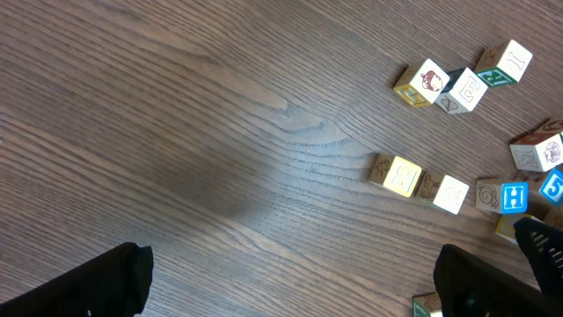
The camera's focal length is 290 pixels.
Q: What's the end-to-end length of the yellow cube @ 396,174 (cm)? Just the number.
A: 4.2
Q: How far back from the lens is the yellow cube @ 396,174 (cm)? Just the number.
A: 26.1
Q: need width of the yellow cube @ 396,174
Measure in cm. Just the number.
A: 3.0
